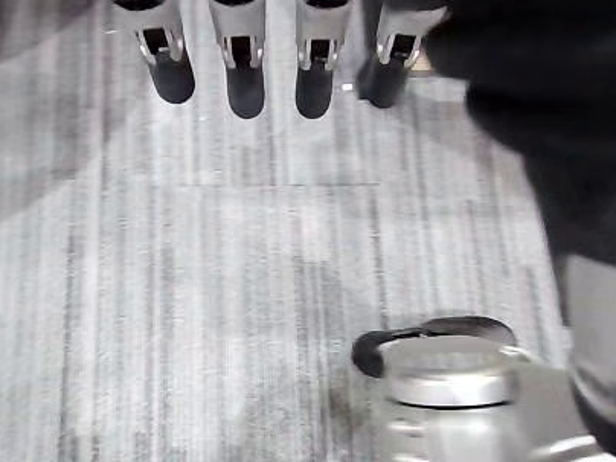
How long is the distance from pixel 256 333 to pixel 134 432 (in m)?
0.188

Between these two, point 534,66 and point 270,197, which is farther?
point 270,197

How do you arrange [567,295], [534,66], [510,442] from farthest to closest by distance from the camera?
[510,442], [567,295], [534,66]

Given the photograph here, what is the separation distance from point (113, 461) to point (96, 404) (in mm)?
70

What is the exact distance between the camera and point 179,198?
605mm

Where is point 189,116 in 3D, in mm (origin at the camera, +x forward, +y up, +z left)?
(628, 158, 163)

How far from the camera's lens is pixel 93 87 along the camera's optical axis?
2.052 ft

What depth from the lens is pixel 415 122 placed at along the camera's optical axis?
65.2cm

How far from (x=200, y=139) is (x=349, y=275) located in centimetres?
27.3

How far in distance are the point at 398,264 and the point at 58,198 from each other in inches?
17.97

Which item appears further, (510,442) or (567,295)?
(510,442)

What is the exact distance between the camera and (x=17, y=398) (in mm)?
569

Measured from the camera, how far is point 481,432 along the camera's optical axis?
26.3cm

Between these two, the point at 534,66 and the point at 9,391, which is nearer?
the point at 534,66

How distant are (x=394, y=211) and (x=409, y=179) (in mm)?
51

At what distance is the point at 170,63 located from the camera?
0.489 feet

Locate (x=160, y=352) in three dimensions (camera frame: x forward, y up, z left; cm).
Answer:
(57.4, -15.2, 18.4)

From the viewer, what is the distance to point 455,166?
2.124 feet

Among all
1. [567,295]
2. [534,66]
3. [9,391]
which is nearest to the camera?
[534,66]

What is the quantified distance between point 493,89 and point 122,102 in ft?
2.118

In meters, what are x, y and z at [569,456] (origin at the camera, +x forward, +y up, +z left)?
(0.194, -0.092, -0.106)

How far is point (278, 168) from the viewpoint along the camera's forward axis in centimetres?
62.4

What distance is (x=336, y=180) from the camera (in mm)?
627
